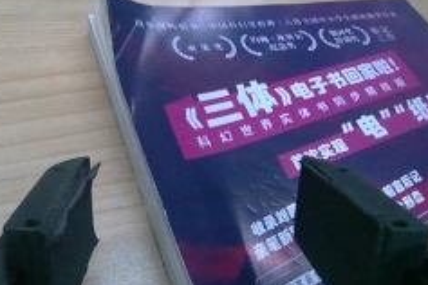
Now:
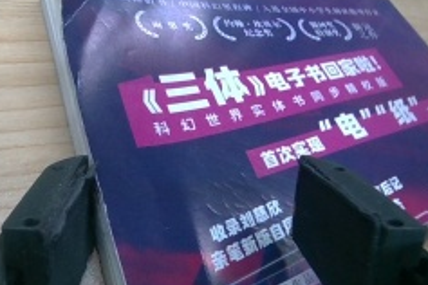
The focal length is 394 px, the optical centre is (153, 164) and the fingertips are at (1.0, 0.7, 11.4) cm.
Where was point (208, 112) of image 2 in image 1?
[242, 124]
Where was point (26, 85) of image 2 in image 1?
[85, 111]
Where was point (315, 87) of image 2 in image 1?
[337, 93]
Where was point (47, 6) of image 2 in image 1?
[97, 41]
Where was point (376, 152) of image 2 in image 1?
[396, 149]
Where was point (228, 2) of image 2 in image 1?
[253, 20]
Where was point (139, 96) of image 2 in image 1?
[183, 114]
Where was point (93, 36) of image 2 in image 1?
[140, 66]
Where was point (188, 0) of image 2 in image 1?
[217, 22]
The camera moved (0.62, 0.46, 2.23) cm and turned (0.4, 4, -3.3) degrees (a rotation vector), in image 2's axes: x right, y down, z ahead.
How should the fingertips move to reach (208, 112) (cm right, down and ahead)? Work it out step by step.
Same point in image 1: (242, 124)
Lens distortion: small
Without the rotation = (242, 124) rotated by (-0.4, -4, 3.3) degrees = (215, 132)
Parallax in y = 132 - 112 = 20 px
Pixels from centre = 132 - 164 = -32 px
Depth = (focal length * move down - pixels from centre * move ahead) / parallax = (394 * 0.46 - (-32) * 2.23) / 20 = (181.24 - (-71.36)) / 20 = 252.6 / 20 = 12.6 cm
Right of the camera = (x - centre x) * depth / focal length = (208 - 153) * 12.6 / 394 = 1.8 cm
Down from the camera = (y - centre y) * depth / focal length = (112 - 164) * 12.6 / 394 = -1.7 cm
Offset = (right, down, depth) - fingertips = (1.8, -1.7, 12.6) - (1.0, 0.7, 11.4) = (0.8, -2.4, 1.2) cm
Between the fingers? no
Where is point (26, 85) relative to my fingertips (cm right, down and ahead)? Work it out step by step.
Same point in image 1: (85, 111)
Lens distortion: small
Without the rotation = (85, 111) rotated by (-0.4, -4, 3.3) degrees = (60, 108)
Parallax in x = 60 - 26 = 34 px
Pixels from centre = 60 - 153 = -93 px
Depth = (focal length * move right - pixels from centre * move ahead) / parallax = (394 * 0.62 - (-93) * 2.23) / 34 = (244.28 - (-207.39)) / 34 = 451.67 / 34 = 13.3 cm
Right of the camera = (x - centre x) * depth / focal length = (26 - 153) * 13.3 / 394 = -4.3 cm
Down from the camera = (y - centre y) * depth / focal length = (85 - 164) * 13.3 / 394 = -2.7 cm
Offset = (right, down, depth) - fingertips = (-4.3, -2.7, 13.3) - (1.0, 0.7, 11.4) = (-5.3, -3.4, 1.9) cm
Between the fingers? no
